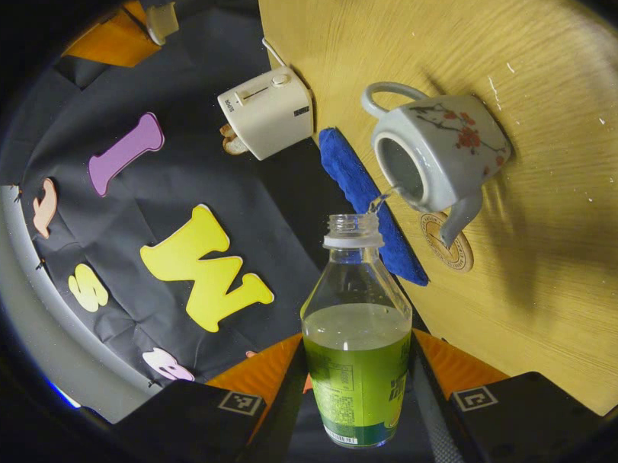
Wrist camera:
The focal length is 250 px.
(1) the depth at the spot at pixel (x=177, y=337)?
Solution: 62.2 centimetres.
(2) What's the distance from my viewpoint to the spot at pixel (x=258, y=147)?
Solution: 42.6 centimetres.
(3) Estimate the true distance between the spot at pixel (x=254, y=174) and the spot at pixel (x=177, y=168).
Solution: 20.9 centimetres.
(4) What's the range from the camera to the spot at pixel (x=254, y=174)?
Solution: 53.1 centimetres.
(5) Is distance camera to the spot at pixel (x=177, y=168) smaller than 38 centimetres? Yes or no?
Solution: No.
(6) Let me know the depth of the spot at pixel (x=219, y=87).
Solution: 47.5 centimetres.
